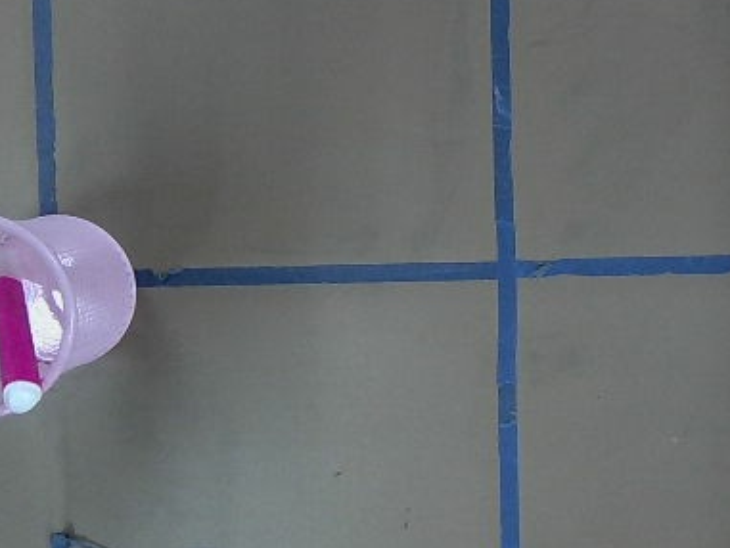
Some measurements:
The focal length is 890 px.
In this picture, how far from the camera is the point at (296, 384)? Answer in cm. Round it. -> 49 centimeters
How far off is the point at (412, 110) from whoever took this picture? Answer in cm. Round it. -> 47 centimeters
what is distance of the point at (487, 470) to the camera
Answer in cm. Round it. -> 49 centimeters
